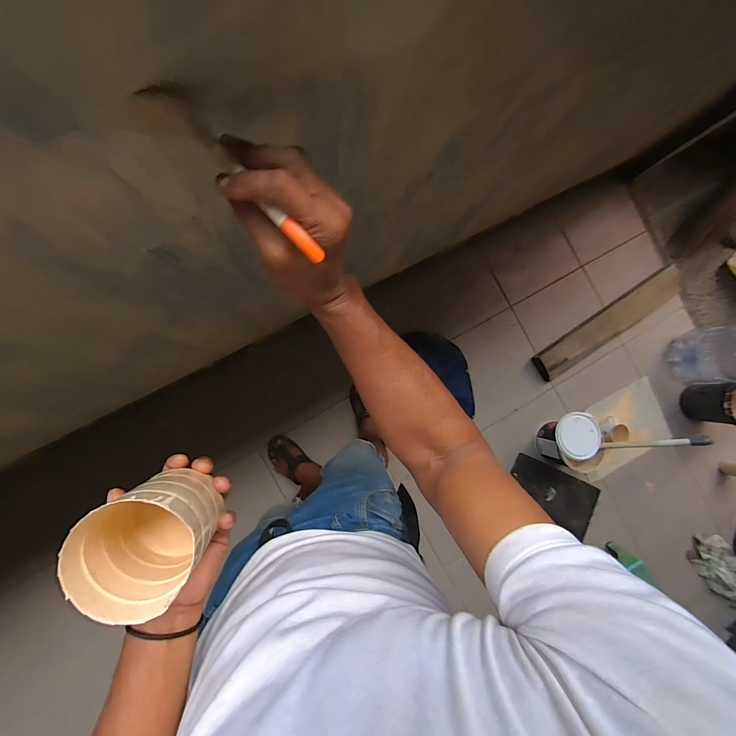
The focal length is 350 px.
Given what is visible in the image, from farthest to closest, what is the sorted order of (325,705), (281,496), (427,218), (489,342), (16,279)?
1. (489,342)
2. (281,496)
3. (427,218)
4. (16,279)
5. (325,705)

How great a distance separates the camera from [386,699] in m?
0.201

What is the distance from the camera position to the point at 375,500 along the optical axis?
22.95 inches

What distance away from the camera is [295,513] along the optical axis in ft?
1.945

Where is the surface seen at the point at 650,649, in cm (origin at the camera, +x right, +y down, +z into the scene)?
(14.2, 14.2, 17.8)

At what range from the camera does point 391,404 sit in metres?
0.363

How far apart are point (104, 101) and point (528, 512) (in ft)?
1.460

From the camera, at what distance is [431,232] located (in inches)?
41.89

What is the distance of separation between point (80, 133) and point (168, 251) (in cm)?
20.6

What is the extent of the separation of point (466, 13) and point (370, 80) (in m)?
0.104

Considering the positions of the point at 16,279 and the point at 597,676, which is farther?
the point at 16,279

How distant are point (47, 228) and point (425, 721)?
0.471 metres

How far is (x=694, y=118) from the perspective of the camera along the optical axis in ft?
3.812

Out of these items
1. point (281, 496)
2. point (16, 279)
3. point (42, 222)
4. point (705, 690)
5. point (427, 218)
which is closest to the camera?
point (705, 690)

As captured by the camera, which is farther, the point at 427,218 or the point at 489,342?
the point at 489,342

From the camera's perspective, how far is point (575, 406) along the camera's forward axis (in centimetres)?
147.8

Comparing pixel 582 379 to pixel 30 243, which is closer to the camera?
pixel 30 243

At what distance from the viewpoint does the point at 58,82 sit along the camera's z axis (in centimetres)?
22.1

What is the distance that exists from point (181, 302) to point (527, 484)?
145.0cm

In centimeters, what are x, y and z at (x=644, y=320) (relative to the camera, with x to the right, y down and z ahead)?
(119.6, -20.4, 153.4)

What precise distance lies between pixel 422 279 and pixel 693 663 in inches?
53.89

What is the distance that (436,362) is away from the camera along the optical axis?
1394mm

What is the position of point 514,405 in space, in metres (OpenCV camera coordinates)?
(0.617, 0.156, 1.493)
